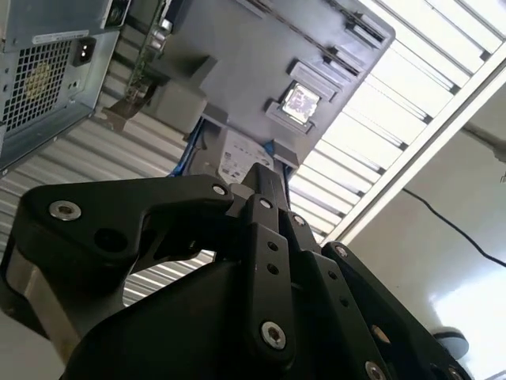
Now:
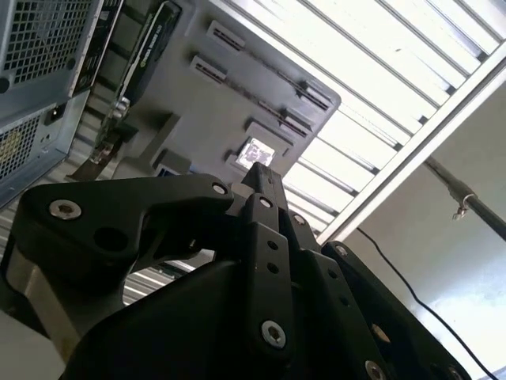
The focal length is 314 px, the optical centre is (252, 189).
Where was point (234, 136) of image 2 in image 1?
[276, 81]
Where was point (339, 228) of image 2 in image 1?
[385, 188]
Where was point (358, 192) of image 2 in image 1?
[407, 145]
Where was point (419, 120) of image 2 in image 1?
[480, 56]
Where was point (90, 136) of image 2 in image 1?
[118, 89]
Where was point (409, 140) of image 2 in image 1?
[467, 81]
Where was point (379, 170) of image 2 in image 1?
[432, 118]
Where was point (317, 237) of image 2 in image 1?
[361, 198]
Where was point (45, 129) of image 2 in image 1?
[73, 72]
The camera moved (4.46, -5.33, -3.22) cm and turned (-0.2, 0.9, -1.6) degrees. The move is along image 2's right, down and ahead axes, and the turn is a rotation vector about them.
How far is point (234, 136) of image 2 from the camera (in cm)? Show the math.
In image 1: (276, 81)
Lens distortion: small
Without the rotation = (276, 81) rotated by (0.2, -0.9, 1.6) degrees = (274, 81)
Parallax in y = 81 − 136 = -55 px
Pixels from centre = 81 − 189 = -108 px
Depth = (focal length × move down − pixels from centre × move ahead) ÷ parallax = (314 × (-5.33) − (-108) × (-3.22)) ÷ (-55) = (-1673.62 − 347.76) ÷ (-55) = -2021.38 ÷ (-55) = 36.8 cm
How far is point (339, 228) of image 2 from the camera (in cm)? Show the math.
In image 1: (385, 188)
Lens distortion: small
Without the rotation = (385, 188) rotated by (0.2, -0.9, 1.6) degrees = (379, 191)
Parallax in x = 379 − 339 = 40 px
Pixels from centre = 379 − 252 = 127 px
Depth = (focal length × move right − pixels from centre × move ahead) ÷ parallax = (314 × 4.46 − 127 × (-3.22)) ÷ 40 = (1400.44 − (-408.94)) ÷ 40 = 1809.38 ÷ 40 = 45.2 cm
